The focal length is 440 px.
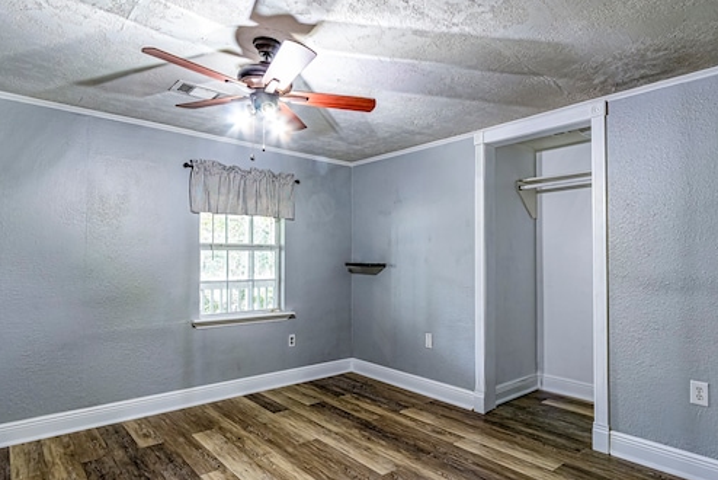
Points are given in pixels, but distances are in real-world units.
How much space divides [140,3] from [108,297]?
2.43m

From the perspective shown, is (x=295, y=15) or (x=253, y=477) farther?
(x=253, y=477)

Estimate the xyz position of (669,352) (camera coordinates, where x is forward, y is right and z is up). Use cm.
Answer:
(265, 193, -70)

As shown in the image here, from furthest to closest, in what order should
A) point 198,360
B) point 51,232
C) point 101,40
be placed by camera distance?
point 198,360
point 51,232
point 101,40

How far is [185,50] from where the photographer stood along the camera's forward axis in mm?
2467

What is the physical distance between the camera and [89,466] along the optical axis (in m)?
2.86

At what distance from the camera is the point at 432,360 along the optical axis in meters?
4.21

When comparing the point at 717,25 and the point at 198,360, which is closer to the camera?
the point at 717,25

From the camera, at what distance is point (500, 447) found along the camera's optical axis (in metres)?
3.04

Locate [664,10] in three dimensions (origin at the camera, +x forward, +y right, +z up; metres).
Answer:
(1.92, 1.37, 1.02)

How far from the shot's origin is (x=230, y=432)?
3362mm

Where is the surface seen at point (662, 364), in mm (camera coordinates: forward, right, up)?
(2675, 1908, -781)

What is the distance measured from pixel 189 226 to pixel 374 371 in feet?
7.92

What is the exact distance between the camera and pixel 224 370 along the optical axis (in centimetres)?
420

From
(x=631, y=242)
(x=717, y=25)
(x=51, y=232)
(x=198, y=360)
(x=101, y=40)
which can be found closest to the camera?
(x=717, y=25)

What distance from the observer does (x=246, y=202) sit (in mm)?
4352

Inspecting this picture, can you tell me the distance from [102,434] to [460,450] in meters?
2.61

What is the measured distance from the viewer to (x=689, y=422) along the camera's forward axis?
2.55 metres

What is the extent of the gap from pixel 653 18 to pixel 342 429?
3205mm

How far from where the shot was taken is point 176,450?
3.08m

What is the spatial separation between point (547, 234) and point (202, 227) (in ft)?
11.1

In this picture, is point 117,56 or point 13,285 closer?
point 117,56

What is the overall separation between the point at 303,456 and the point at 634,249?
2.59 meters
